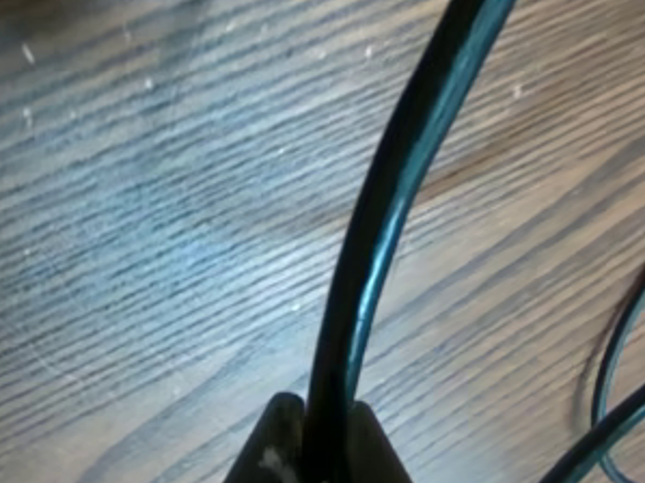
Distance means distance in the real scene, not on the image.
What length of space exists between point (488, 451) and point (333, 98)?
5.62 inches

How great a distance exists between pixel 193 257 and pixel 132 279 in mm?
12

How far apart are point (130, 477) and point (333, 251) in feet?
0.24

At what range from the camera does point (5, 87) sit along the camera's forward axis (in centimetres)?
11.0

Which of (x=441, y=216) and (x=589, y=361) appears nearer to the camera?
(x=441, y=216)

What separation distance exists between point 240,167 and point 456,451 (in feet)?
0.42

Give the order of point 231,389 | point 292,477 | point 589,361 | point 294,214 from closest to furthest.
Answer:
point 292,477 → point 294,214 → point 231,389 → point 589,361

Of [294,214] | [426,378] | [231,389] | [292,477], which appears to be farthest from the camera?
[426,378]

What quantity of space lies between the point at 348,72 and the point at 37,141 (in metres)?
0.06

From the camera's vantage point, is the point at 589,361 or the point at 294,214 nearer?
the point at 294,214

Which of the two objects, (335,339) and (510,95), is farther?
(510,95)

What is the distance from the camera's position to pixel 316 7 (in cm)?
12.2

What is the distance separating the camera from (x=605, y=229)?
18.8 cm

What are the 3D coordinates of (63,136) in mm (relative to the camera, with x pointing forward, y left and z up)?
(118, 44, 18)

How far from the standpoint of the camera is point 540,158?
0.16 m

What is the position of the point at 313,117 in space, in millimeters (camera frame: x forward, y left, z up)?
(135, 2, 24)

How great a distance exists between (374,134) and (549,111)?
0.145 feet

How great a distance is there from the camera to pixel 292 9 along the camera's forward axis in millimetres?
120

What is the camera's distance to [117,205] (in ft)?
0.43

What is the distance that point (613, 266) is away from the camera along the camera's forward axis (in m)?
0.20

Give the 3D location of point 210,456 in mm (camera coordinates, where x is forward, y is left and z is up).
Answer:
(179, 28, -53)

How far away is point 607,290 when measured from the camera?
0.20 metres

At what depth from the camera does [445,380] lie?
0.20m
